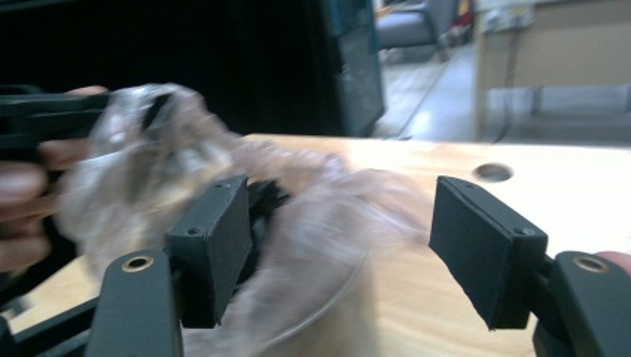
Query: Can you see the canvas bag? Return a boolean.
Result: false
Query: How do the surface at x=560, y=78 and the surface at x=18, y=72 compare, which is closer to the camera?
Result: the surface at x=18, y=72
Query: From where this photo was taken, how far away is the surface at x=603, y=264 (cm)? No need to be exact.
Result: 6 centimeters
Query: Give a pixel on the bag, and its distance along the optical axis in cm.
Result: x=149, y=142, 17 centimeters
